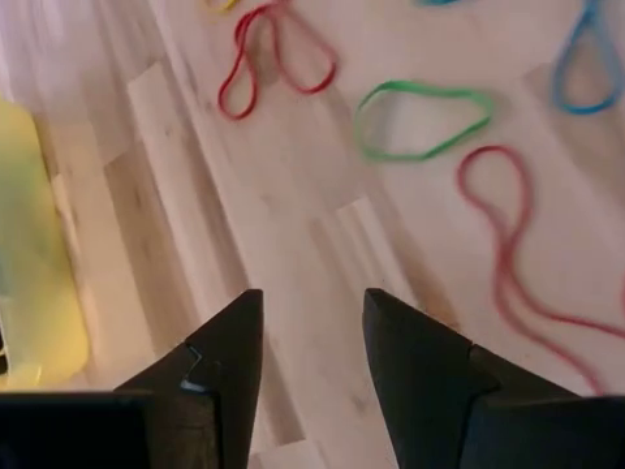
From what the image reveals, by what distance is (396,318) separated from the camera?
3.48 inches

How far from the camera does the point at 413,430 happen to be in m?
0.079

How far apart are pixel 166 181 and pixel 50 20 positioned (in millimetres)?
210

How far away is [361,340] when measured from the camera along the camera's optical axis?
0.725ft

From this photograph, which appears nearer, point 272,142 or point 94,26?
point 272,142

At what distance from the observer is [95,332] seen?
29.2 centimetres

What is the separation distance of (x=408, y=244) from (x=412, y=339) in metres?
0.143

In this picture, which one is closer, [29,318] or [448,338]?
[448,338]

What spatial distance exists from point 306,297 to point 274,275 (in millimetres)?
24

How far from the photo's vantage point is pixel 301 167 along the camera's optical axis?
0.808 feet

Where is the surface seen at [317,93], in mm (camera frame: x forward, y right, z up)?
(248, 2, 83)

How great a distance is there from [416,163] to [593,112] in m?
0.078

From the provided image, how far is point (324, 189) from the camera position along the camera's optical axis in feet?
0.784

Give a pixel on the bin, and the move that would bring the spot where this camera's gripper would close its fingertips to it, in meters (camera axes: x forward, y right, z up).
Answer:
(27,282), offset (0.165, -0.198, -0.013)

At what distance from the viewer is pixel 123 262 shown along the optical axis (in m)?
0.289

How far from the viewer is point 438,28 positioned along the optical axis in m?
0.226

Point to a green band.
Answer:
[423, 120]

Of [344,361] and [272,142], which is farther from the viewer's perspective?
[272,142]

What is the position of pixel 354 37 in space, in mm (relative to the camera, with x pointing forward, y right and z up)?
(243, 24, 113)
